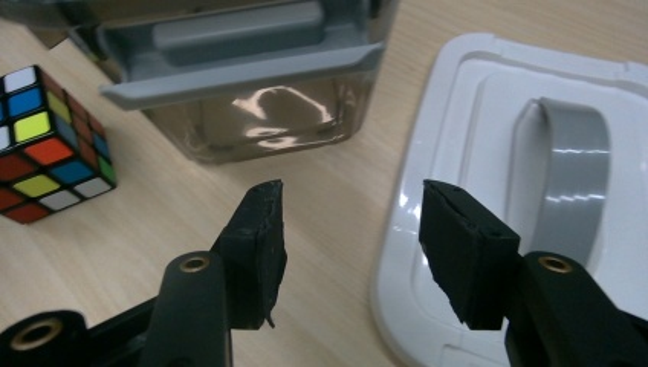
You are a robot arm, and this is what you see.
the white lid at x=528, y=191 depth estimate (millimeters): 203
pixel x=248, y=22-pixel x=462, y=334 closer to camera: pixel x=248, y=22
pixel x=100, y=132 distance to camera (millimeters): 222
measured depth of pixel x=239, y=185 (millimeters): 210
